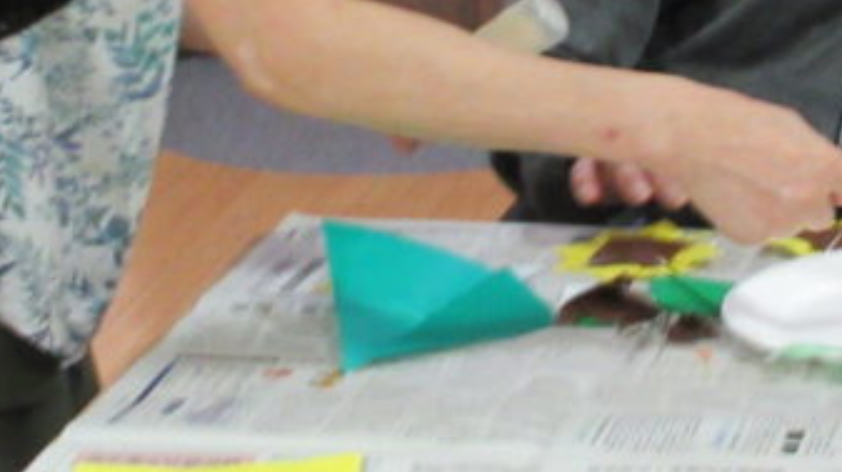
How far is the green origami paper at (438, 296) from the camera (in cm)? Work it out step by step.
Edge pixels: (332, 309), (554, 309)
True span ≈ 13.7 cm
Apparent span = 554 - 332 = 222 px
Focal length ≈ 2500 px
Depth = focal length × true span / apparent span = 2500 × 13.7 / 222 = 154.3 cm
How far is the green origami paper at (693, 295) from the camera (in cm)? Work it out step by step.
Edge pixels: (643, 289), (724, 300)
True span ≈ 5.1 cm
Apparent span = √((724 - 643)² + (300 - 289)²) = 82 px
Depth = focal length × true span / apparent span = 2500 × 5.1 / 82 = 155.5 cm
